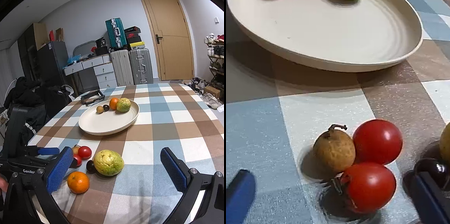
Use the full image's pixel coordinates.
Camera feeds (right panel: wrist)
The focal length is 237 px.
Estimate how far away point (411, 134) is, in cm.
17.3
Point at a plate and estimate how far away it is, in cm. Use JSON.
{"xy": [377, 49], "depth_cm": 21.7}
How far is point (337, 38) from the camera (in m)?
0.214
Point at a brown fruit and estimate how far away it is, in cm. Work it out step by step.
Location: (333, 151)
Opposite edges: (322, 132), (351, 165)
Size in pixels = √((351 − 322)² + (165 − 132)²) = 44 px
True size ≈ 2.4 cm
Depth = focal length × true size ÷ size in pixels = 237 × 2.4 ÷ 44 = 12.9 cm
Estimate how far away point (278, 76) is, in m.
0.175
